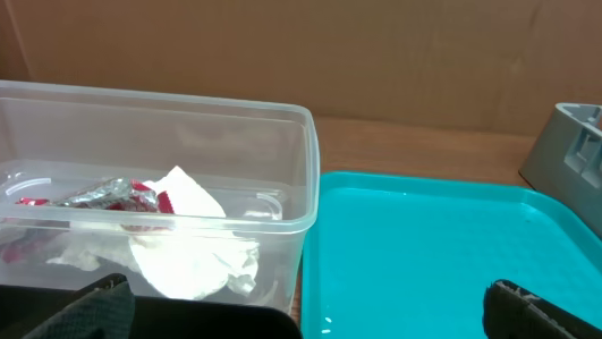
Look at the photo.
What depth does the camera see point x=443, y=314 at?
About 11.5 inches.
does the camera sit more than 44 inches from point x=248, y=76
Nope.
Can you tell how far point x=281, y=124 is from the camera?
About 14.4 inches.
distance from camera to point x=54, y=73?
About 23.8 inches.
point x=93, y=107 vs point x=158, y=307, which is further away
Point x=93, y=107.
